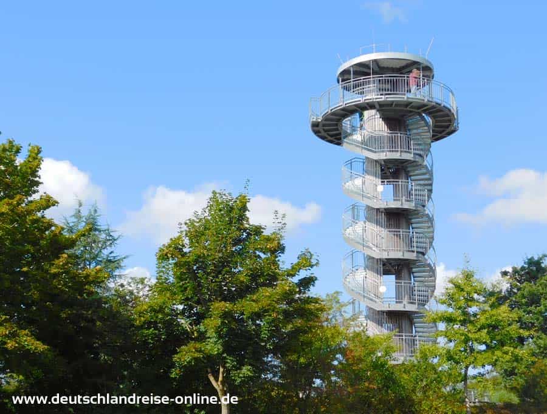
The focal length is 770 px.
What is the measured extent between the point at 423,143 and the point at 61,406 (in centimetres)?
2419

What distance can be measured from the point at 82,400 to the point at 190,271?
6569 millimetres

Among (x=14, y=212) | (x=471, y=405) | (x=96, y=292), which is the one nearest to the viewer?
(x=14, y=212)

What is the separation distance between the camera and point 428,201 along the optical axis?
1670 inches

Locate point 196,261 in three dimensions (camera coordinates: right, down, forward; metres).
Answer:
(-2.73, 1.94, 27.23)

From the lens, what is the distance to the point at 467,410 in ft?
104

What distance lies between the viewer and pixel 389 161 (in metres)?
42.8

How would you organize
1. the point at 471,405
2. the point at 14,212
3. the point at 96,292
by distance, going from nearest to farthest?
the point at 14,212 → the point at 96,292 → the point at 471,405

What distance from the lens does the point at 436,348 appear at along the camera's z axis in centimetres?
3222

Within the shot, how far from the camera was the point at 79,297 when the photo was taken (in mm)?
29766

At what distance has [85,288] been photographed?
2872cm

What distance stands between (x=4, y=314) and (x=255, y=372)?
854 centimetres

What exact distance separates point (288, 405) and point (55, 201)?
11.9 m

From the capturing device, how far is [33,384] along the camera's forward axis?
28375 mm

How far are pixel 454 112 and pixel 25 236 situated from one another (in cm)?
2630

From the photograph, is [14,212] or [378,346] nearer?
[14,212]

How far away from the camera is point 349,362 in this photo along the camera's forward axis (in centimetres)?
3066

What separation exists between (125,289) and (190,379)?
33.3ft

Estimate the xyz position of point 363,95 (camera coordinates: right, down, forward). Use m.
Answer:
(4.88, -6.03, 41.84)

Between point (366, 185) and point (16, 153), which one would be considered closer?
point (16, 153)

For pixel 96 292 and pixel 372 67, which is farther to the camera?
pixel 372 67

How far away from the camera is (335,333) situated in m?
32.1

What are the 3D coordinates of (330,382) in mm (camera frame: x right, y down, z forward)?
(2204, 6800, 30000)
